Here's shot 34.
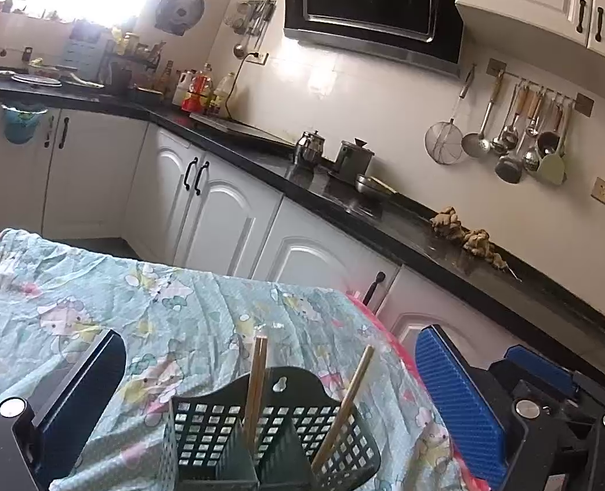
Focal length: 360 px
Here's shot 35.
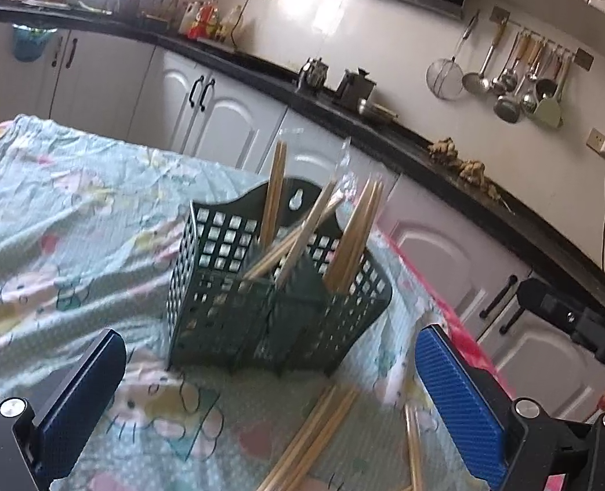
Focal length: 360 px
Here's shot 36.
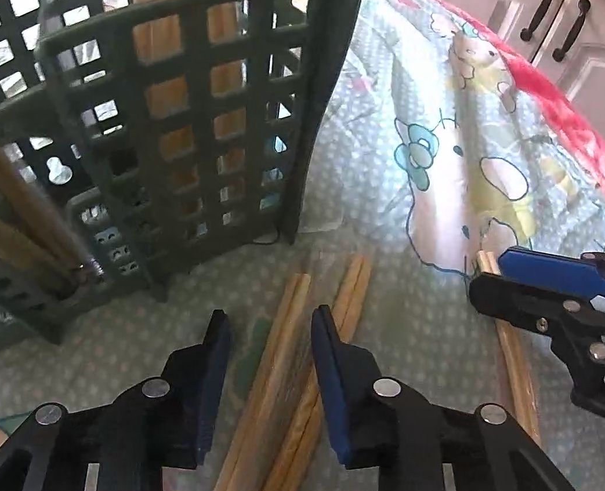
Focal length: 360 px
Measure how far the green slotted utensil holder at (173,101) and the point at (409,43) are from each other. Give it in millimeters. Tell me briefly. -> About 236 mm apart.
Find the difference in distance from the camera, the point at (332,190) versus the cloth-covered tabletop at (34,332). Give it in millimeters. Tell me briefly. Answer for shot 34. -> Around 736 mm, I think.
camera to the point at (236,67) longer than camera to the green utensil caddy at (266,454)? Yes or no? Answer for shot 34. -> yes
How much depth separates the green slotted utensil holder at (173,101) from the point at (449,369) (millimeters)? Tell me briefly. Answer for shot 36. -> Around 60 mm, I think.
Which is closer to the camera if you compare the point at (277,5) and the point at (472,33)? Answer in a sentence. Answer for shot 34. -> That would be the point at (472,33).
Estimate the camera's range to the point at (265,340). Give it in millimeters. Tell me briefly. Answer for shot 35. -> Around 293 mm.
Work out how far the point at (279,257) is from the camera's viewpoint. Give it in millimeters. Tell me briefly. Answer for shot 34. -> 1021 mm, roughly.
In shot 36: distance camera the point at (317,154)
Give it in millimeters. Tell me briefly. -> Roughly 171 mm from the viewpoint.
